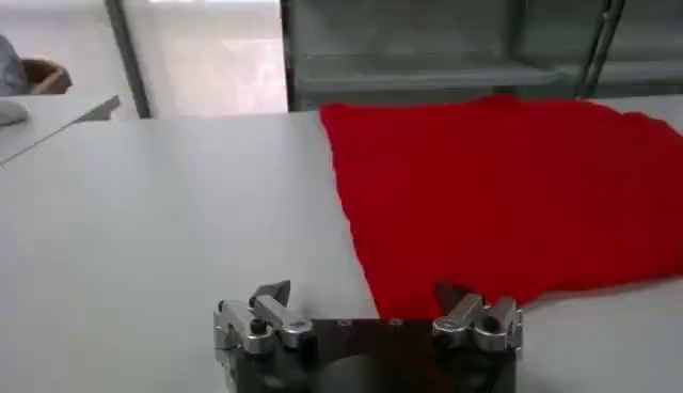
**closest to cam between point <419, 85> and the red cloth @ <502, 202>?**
the red cloth @ <502, 202>

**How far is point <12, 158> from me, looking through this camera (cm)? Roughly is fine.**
45 cm

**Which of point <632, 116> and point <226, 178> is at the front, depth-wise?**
point <226, 178>

